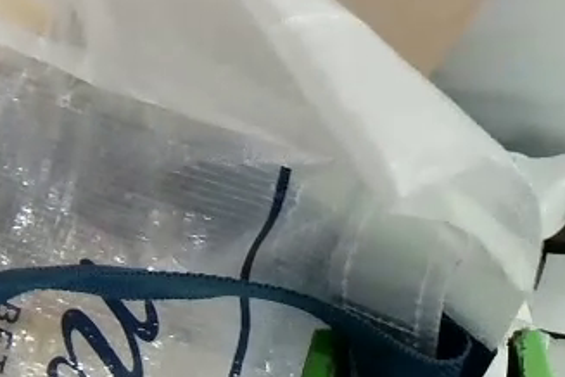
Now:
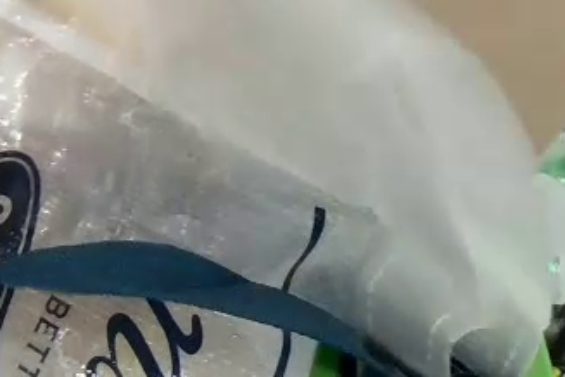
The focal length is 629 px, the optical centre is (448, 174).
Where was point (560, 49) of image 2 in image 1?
[423, 0]
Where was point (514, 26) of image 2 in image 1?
out of view
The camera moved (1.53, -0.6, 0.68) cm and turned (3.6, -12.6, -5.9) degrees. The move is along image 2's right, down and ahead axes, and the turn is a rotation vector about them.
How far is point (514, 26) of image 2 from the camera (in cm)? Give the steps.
Match in image 1: out of view, so can't triangulate
Depth by eye ≈ 54.0 cm
